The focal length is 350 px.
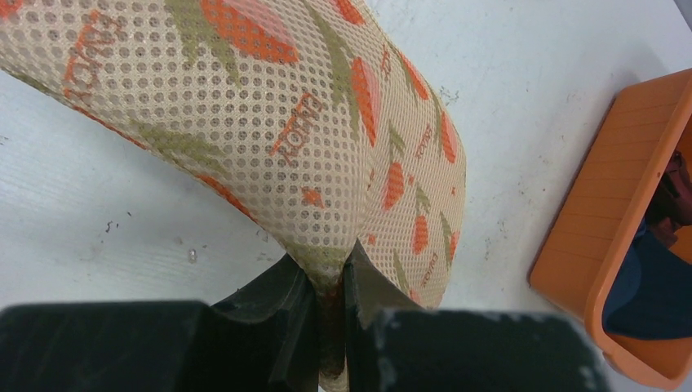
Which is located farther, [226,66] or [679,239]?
[679,239]

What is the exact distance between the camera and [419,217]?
18.7cm

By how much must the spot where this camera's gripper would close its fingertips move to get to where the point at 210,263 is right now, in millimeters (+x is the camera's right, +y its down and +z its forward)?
(-106, 35, 142)

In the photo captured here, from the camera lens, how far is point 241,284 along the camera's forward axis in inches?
12.00

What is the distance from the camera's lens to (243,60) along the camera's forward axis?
8.8 centimetres

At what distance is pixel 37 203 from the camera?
23.7 centimetres

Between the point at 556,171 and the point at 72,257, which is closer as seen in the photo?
the point at 72,257

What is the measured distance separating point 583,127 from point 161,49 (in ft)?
1.783

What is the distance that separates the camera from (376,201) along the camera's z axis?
151mm

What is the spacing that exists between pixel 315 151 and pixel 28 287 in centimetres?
26.6

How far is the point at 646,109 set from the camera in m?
0.423

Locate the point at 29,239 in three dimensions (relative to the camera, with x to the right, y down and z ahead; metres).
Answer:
(-0.214, 0.027, 0.238)

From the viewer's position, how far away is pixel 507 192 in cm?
43.0

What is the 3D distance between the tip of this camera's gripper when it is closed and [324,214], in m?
0.053

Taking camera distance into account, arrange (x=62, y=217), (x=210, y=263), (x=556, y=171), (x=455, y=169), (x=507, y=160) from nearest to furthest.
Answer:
1. (x=455, y=169)
2. (x=62, y=217)
3. (x=210, y=263)
4. (x=507, y=160)
5. (x=556, y=171)

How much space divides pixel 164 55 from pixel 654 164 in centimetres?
46.9

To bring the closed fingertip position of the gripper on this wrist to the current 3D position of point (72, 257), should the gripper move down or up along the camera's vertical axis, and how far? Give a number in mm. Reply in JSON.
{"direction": "down", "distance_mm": 24}

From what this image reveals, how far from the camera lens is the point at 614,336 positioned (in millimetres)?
524

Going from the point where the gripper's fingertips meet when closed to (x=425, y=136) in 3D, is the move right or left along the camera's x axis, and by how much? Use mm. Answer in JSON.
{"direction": "right", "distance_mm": 46}

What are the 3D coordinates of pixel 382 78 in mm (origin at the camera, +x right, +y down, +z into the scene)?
(16, -50, 145)

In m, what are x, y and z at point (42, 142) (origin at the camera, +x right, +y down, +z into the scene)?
(-0.202, -0.039, 0.234)

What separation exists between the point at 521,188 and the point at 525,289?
14.0 centimetres

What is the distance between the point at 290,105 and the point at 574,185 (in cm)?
49.7

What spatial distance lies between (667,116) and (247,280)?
0.483 meters

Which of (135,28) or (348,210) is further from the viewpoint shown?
(348,210)

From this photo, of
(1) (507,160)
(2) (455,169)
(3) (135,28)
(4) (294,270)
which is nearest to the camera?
(3) (135,28)

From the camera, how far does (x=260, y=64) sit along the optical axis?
0.295 ft
